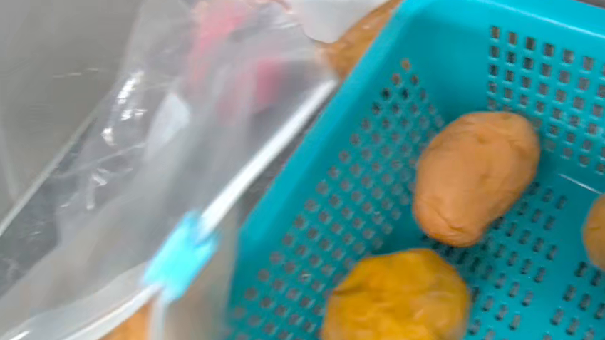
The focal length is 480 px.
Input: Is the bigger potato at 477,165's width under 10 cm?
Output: yep
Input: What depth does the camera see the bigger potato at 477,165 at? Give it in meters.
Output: 0.274 m
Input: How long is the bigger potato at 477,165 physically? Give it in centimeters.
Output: 8.6 cm
